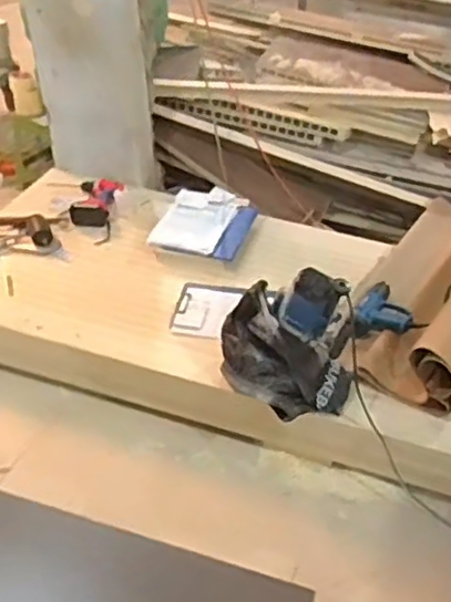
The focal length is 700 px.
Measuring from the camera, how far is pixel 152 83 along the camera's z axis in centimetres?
269.0

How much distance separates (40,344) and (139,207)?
662 millimetres

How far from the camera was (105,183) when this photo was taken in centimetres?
261.2

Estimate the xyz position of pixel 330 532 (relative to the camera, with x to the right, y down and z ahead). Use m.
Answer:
(0.275, 0.607, 1.779)

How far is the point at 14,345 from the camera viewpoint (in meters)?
2.150

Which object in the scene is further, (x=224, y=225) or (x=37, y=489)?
(x=224, y=225)

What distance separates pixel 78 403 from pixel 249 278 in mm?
662

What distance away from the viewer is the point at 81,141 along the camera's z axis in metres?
2.685

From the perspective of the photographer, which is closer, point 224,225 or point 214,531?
point 214,531

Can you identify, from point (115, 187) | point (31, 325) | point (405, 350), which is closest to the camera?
point (405, 350)

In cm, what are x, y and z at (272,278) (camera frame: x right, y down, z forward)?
(15.2, -7.1, 225.1)

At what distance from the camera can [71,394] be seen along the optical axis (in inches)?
86.23

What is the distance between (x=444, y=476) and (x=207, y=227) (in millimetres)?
1149

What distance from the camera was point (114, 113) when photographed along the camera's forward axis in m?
2.593

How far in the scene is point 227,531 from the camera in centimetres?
168.1

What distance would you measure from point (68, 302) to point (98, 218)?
43.2 centimetres

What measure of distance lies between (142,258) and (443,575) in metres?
1.338

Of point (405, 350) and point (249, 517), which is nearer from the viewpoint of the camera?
point (249, 517)

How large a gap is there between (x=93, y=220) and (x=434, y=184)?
4.241 feet

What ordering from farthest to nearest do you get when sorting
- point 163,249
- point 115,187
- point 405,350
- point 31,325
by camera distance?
point 115,187 > point 163,249 > point 31,325 > point 405,350

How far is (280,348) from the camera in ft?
5.934

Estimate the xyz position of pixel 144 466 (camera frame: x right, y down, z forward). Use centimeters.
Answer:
(-20.9, 43.6, 184.4)

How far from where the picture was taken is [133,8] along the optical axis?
242.1cm
